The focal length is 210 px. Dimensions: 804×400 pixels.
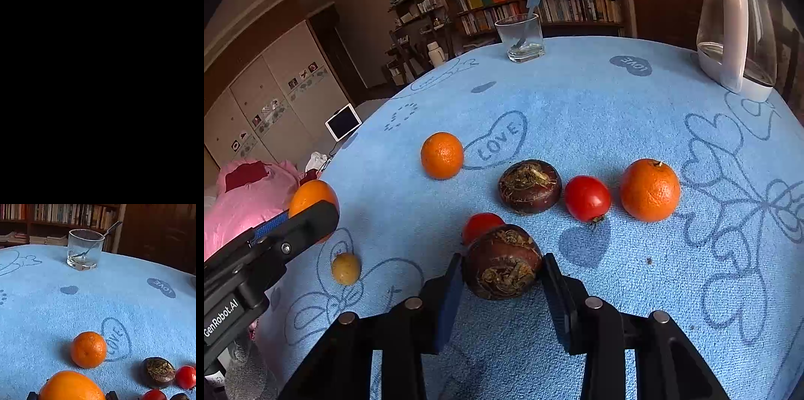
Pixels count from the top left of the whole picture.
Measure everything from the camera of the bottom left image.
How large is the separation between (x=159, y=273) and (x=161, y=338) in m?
0.266

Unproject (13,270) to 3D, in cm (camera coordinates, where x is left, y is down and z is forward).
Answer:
(15.9, -6.5, 37.5)

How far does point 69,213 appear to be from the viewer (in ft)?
5.961

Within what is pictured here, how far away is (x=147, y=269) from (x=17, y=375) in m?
0.422

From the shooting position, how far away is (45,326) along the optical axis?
0.259m

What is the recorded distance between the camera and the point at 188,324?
1.111 ft

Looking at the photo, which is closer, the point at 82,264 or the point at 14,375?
the point at 14,375

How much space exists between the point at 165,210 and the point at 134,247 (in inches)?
20.03

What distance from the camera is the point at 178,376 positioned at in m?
0.220

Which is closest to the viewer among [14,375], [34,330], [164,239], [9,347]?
[14,375]

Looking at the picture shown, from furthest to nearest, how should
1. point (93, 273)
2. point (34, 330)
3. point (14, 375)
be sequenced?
point (93, 273)
point (34, 330)
point (14, 375)

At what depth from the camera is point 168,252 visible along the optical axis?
1.980m

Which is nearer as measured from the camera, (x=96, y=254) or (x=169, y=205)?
(x=96, y=254)

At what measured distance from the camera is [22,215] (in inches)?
73.84

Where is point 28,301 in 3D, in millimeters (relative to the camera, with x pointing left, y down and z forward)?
(103, -3, 297)

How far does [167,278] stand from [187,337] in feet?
0.761

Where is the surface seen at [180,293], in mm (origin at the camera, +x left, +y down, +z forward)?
(-187, -26, 445)

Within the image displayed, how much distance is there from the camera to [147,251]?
201.8 cm

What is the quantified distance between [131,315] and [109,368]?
4.63 inches

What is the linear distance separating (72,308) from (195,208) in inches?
78.36

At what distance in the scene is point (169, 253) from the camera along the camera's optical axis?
197.9 centimetres

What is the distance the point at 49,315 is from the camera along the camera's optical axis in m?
0.280

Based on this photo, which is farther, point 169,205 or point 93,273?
point 169,205
